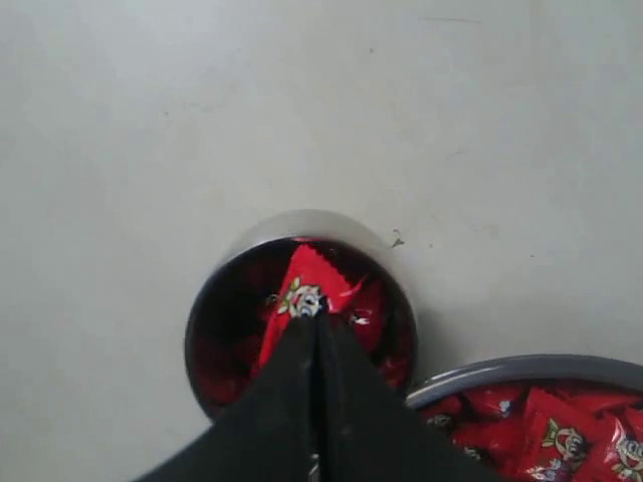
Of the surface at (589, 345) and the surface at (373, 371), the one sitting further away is the surface at (589, 345).
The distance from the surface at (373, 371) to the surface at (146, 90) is 17.8 centimetres.
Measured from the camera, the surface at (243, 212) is 22.1 centimetres away.
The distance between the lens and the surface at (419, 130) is 21.6 centimetres.
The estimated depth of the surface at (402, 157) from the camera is 21.7 centimetres.
